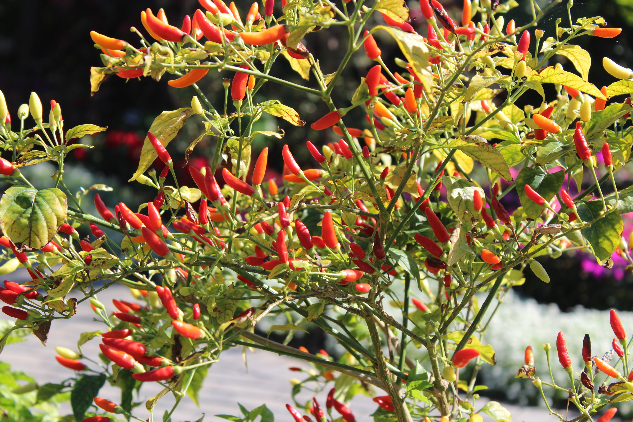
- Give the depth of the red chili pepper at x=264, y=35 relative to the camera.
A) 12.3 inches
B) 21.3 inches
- B
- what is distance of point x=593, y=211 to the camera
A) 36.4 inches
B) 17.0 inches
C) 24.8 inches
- C
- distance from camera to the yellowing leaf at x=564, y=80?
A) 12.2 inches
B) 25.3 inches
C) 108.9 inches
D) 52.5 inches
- B
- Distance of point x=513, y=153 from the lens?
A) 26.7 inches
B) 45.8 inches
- A
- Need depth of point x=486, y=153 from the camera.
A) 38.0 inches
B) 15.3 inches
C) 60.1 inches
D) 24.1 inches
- D
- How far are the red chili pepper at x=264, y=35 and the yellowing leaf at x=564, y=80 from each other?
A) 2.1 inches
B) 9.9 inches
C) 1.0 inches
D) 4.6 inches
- B
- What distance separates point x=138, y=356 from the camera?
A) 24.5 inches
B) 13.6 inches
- A
